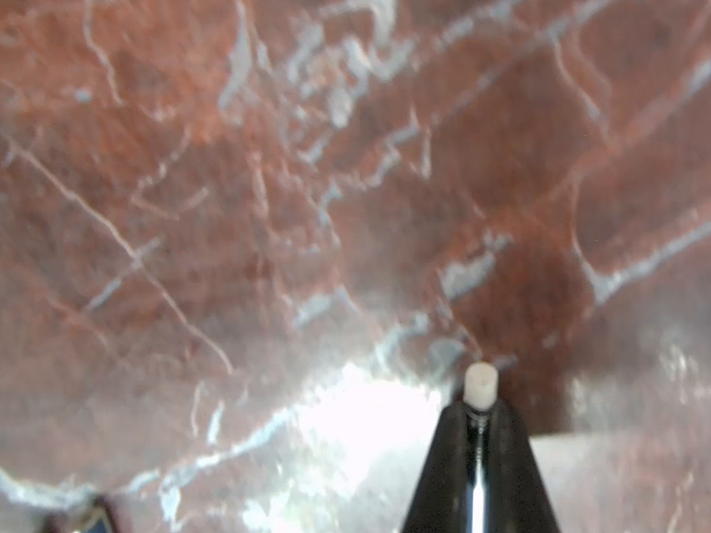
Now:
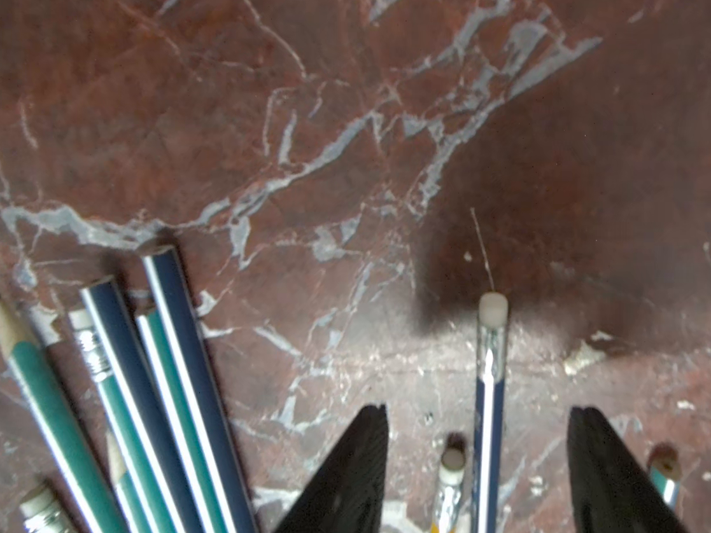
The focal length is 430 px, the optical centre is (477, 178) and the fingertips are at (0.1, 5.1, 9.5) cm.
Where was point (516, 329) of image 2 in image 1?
out of view
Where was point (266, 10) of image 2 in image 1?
[191, 313]
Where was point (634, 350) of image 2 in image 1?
out of view
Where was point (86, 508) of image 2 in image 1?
out of view
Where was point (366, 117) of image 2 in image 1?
[292, 409]
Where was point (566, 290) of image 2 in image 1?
out of view
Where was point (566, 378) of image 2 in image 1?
out of view
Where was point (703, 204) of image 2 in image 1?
[621, 501]
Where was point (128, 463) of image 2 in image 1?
out of view
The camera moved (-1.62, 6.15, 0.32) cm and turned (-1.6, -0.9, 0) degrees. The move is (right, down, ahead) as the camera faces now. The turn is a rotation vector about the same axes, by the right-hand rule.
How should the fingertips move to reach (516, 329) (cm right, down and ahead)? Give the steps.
In image 1: out of view, so can't triangulate
Estimated depth ≈ 11.0 cm
Right of the camera ≈ 1.0 cm
Down from the camera ≈ 3.6 cm
Offset = (right, down, depth) - fingertips = (1.0, 3.6, 11.0) - (0.1, 5.1, 9.5) = (0.9, -1.5, 1.5) cm
Between the fingers? no
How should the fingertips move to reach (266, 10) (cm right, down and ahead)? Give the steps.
In image 1: (191, 313)
Lens distortion: small
Without the rotation = (191, 313) rotated by (1.6, 0.9, 0) degrees = (203, 299)
Shift in y = 299 - 10 = 289 px
Pixels from centre = 299 - 178 = 121 px
Depth = (focal length × move down - pixels from centre × move ahead) / shift = (430 × 6.15 - 121 × 0.32) / 289 = (2644.5 - 38.72) / 289 = 2605.78 / 289 = 9.0 cm
Right of the camera ≈ -4.4 cm
Down from the camera ≈ -3.3 cm
Offset = (right, down, depth) - fingertips = (-4.4, -3.3, 9.0) - (0.1, 5.1, 9.5) = (-4.5, -8.4, -0.5) cm
Between the fingers? no
